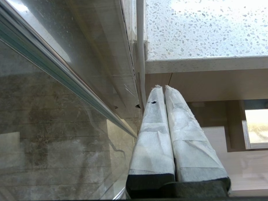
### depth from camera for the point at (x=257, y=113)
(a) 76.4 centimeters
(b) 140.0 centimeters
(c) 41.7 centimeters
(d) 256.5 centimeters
(a)

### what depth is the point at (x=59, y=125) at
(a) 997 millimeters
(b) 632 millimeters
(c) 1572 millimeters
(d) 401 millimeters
(a)

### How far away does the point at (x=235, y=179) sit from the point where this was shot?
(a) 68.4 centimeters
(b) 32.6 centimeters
(a)

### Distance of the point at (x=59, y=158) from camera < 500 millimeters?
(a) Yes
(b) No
(b)

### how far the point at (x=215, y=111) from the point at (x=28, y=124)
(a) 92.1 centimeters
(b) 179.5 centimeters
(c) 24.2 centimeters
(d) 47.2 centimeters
(a)

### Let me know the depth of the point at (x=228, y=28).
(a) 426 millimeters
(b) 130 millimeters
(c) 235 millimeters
(c)

